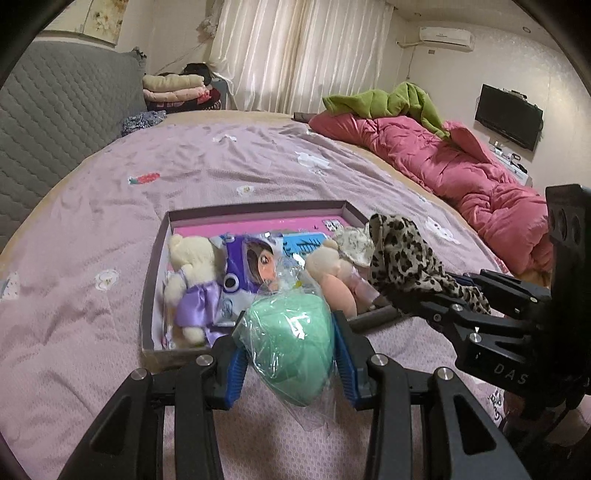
<question>the depth at the point at (206, 259)? [millimeters] No need to be exact.</question>
<answer>190</answer>
<question>the depth at the point at (150, 183)? [millimeters] No need to be exact.</question>
<answer>385</answer>
<question>the depth at the point at (294, 290)? [millimeters] No need to be exact.</question>
<answer>116</answer>
<question>the depth at the point at (447, 112)? [millimeters] No need to be exact.</question>
<answer>1788</answer>
<question>the depth at the point at (374, 120)? [millimeters] No need to be exact.</question>
<answer>872</answer>
<question>the depth at the point at (127, 293)? [millimeters] No need to be exact.</question>
<answer>201</answer>
<question>Estimate how far from the lens the point at (244, 122) is. [millimeters] No need to be exact.</question>
<answer>984</answer>
